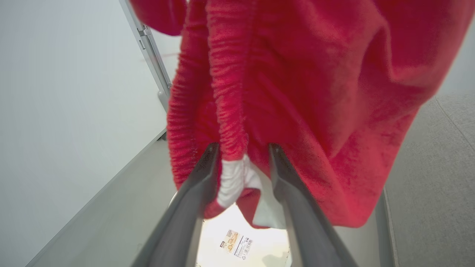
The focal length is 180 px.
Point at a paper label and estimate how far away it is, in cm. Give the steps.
Location: (236, 243)
Edges: (223, 238), (249, 250)
Size in the image = sqrt((249 - 223)**2 + (250 - 238)**2) = 29 px
Real size ~ 7.6 cm
Distance from the camera = focal length * real size / size in the image = 180 * 7.6 / 29 = 47.2 cm
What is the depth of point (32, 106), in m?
0.452
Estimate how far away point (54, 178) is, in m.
0.513
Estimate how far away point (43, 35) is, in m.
0.449
